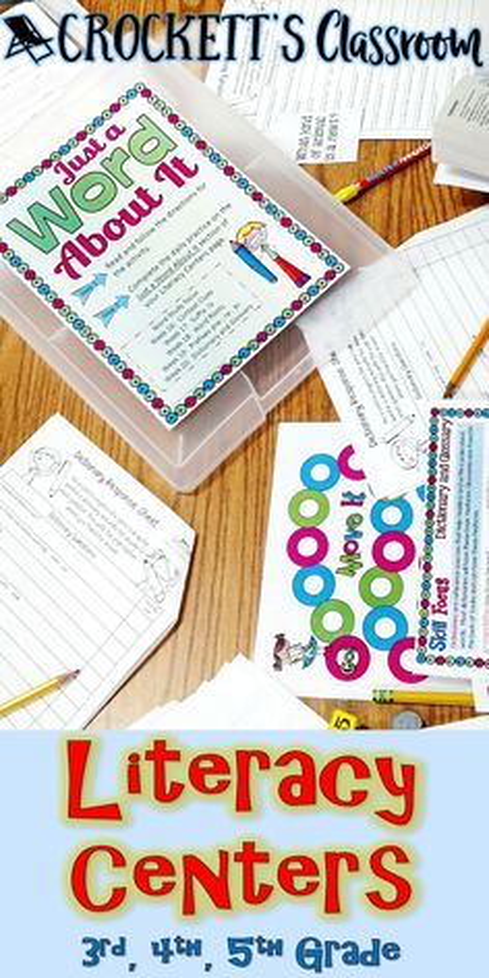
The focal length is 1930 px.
* **camera-to-colorful printed card @ (x=336, y=572) distance:** 1.52 m.
* **real distance the colorful printed card @ (x=336, y=572) to the stack of papers @ (x=235, y=705):** 0.13 m.
* **camera-to-yellow pencil @ (x=423, y=699) distance:** 1.46 m.
